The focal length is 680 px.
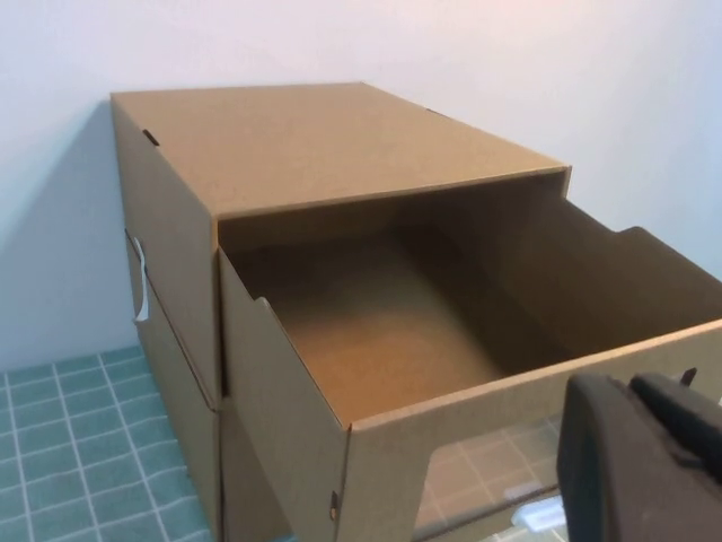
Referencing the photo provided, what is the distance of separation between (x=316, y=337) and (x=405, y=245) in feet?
0.613

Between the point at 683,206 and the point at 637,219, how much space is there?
0.089 metres

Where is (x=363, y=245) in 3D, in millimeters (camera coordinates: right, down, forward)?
(0, -32, 688)

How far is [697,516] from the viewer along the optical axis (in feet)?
0.248

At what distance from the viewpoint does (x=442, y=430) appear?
0.313m

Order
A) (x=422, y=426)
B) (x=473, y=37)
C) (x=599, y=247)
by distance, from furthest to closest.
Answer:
(x=473, y=37) > (x=599, y=247) > (x=422, y=426)

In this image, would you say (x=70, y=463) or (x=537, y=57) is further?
(x=537, y=57)

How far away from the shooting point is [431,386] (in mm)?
494

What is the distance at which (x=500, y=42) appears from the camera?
0.806 m

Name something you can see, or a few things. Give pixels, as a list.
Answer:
- box [327, 136]

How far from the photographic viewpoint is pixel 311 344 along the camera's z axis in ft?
1.748

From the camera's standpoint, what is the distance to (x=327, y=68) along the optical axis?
0.726m

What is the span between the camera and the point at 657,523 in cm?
7.4

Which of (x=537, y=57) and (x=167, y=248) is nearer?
(x=167, y=248)

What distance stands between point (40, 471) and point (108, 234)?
0.237 meters

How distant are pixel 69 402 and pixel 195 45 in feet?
1.213

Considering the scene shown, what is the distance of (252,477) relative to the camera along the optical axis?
50.0 centimetres

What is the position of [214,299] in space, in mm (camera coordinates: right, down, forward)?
(-91, 14, 419)
